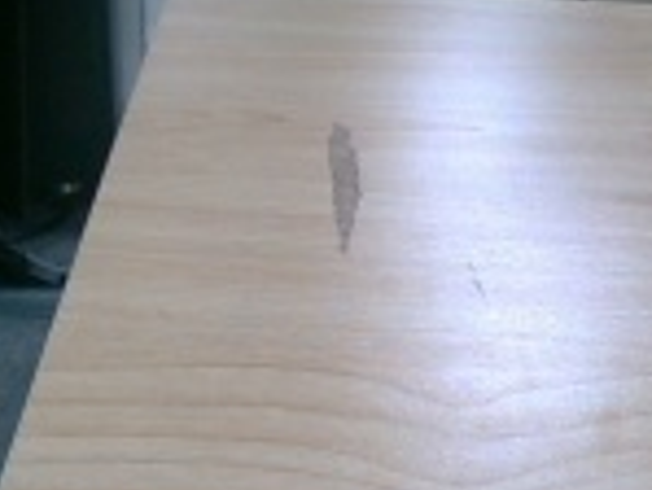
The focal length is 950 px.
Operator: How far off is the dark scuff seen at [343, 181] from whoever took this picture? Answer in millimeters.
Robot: 301 mm
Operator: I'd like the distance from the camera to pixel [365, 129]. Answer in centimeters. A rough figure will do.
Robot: 34 cm
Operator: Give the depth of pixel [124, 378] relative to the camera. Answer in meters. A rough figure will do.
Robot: 0.21 m
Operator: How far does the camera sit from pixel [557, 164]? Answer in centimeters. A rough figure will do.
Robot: 33 cm
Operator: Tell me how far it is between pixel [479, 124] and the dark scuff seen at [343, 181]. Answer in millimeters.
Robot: 75 mm
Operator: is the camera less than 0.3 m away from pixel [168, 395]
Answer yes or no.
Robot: Yes
